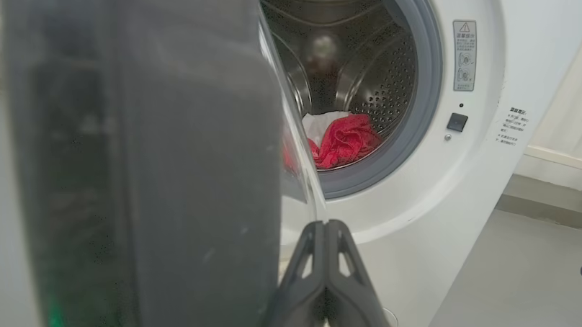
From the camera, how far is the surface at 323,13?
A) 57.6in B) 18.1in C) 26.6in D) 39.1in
C
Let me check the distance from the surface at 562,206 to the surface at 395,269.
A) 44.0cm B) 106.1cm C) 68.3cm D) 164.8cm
B
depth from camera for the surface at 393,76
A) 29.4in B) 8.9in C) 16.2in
A
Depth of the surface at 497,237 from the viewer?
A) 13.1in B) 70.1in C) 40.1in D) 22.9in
C
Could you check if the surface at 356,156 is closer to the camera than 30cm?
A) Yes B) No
B
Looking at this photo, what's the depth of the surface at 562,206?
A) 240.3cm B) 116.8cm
B
